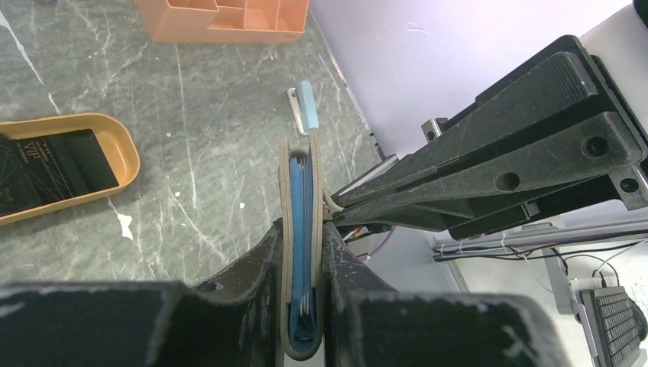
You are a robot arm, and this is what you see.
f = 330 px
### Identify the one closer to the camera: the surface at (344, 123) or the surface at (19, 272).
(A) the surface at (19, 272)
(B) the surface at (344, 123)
A

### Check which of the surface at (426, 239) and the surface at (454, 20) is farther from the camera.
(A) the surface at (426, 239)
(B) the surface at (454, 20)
A

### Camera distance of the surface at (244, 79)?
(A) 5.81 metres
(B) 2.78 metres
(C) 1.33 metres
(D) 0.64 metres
D

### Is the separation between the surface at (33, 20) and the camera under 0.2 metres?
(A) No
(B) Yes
A

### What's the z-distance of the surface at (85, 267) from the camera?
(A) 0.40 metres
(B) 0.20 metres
A

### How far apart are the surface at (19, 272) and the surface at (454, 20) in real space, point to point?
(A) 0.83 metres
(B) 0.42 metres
A

